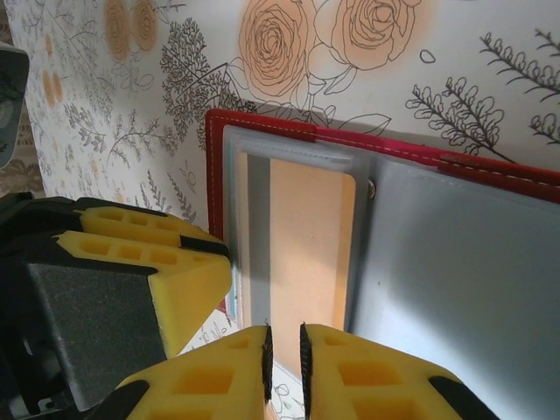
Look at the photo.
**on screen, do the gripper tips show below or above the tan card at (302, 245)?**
The gripper tips appear below the tan card at (302, 245) in the image.

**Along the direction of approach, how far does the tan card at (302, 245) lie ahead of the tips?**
Close to 3.7 centimetres.

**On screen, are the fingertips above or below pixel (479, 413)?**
In the frame, the fingertips are above pixel (479, 413).

